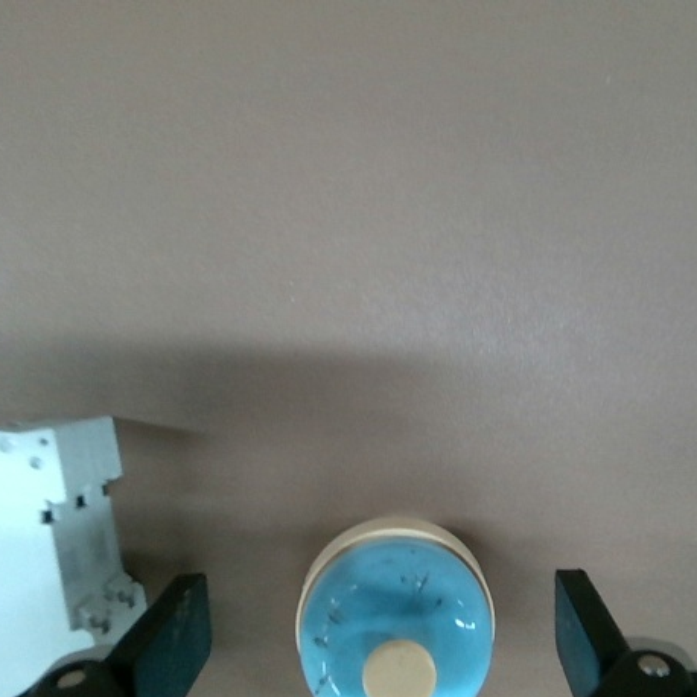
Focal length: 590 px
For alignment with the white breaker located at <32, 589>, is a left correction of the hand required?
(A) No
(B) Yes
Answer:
B
